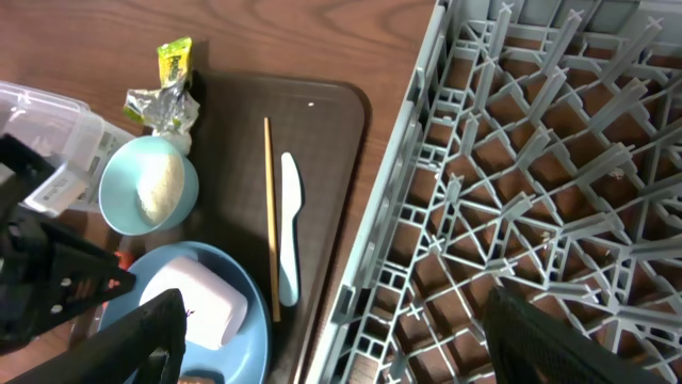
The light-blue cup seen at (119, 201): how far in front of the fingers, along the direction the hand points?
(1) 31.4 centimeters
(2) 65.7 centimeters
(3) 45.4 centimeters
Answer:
1
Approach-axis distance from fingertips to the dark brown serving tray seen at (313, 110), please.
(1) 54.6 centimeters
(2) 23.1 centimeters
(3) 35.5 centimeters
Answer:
3
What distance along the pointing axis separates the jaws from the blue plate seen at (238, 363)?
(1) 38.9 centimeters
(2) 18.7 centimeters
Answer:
2
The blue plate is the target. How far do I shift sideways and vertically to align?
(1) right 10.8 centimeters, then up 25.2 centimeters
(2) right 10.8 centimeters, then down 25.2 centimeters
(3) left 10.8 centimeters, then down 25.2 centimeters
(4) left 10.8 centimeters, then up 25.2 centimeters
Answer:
3
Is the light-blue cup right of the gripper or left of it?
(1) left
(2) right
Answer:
1
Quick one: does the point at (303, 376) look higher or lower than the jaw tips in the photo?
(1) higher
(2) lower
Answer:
2
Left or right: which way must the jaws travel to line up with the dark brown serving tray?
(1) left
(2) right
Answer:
1
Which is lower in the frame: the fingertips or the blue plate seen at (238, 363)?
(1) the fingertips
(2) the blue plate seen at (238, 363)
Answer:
2
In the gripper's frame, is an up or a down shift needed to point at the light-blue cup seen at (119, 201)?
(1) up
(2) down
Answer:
2
